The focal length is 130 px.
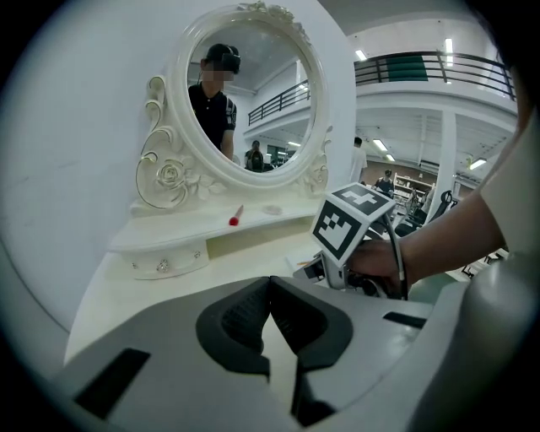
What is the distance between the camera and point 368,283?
120mm

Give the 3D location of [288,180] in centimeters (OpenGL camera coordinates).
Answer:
(6.6, 11.9, -42.5)

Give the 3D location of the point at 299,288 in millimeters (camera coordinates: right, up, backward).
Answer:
(22, -53, -82)

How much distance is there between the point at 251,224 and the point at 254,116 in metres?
5.656

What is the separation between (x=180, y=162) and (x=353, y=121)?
0.960 meters

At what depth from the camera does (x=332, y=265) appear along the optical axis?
14.2cm

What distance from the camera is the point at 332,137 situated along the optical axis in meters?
0.487

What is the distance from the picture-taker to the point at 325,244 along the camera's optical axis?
14.7cm

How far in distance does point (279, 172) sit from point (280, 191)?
0.220ft

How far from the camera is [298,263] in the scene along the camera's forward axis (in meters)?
0.297

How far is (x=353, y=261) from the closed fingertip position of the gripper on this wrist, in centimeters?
9.4

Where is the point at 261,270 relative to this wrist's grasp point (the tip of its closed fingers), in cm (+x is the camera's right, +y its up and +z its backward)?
(-2.5, -7.0, -15.9)

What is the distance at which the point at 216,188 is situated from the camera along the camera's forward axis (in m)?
0.320

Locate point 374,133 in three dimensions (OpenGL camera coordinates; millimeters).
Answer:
(3456, 2672, -3045)

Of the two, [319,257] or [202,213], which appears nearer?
[319,257]

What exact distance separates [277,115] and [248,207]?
4.716 m

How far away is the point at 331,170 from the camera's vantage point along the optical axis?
1.856ft

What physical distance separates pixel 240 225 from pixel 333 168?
1.854ft

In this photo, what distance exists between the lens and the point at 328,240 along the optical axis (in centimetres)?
14.3

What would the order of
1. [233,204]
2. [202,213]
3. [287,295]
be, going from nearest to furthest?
[287,295], [202,213], [233,204]

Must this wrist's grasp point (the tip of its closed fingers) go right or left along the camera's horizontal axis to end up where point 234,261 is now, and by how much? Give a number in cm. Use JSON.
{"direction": "left", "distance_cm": 9.0}

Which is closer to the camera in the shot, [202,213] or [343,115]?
[202,213]

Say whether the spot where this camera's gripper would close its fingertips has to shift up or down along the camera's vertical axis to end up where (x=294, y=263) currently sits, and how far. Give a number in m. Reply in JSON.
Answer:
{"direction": "down", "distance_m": 0.066}

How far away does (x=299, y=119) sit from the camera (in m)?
3.139

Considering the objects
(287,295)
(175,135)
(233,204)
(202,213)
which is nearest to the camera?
(287,295)

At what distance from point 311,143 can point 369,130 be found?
4.613 metres
